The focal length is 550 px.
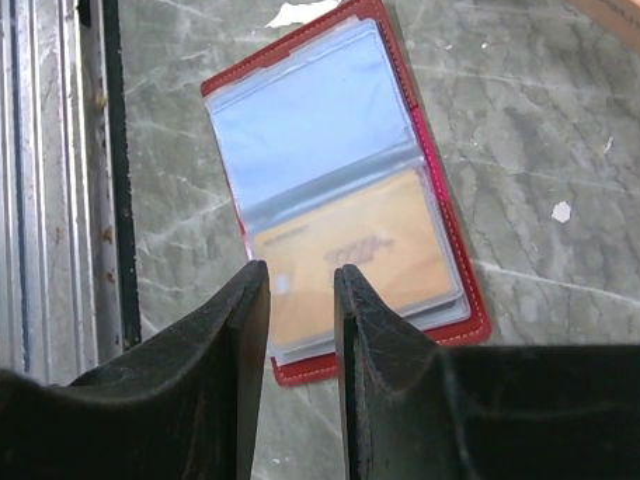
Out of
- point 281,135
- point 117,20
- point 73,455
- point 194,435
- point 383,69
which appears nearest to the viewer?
point 73,455

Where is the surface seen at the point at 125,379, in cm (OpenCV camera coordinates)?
(-2.6, 1.9, 7.5)

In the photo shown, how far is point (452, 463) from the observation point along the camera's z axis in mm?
39

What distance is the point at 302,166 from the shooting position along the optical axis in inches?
9.99

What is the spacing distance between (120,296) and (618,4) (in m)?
0.296

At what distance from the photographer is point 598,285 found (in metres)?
0.207

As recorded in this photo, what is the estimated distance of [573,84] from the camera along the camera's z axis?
210mm

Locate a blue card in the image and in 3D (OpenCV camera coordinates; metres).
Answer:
(305, 125), at (-0.007, -0.053, 0.254)

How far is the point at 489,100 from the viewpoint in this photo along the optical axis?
0.739 ft

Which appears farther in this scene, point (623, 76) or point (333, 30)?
point (333, 30)

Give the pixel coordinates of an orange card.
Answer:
[354, 253]

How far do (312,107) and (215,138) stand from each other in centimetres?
5.6

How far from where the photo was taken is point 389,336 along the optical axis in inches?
3.64

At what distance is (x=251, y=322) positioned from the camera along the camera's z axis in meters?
0.123

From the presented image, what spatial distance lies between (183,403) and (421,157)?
0.600 ft

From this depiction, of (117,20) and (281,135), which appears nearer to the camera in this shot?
(281,135)

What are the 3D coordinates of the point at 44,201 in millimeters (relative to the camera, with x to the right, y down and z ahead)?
(-175, -25, 348)

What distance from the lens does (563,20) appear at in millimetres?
212

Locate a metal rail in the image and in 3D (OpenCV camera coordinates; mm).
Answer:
[45, 86], at (-178, -99, 350)

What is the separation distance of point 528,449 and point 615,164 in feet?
0.667
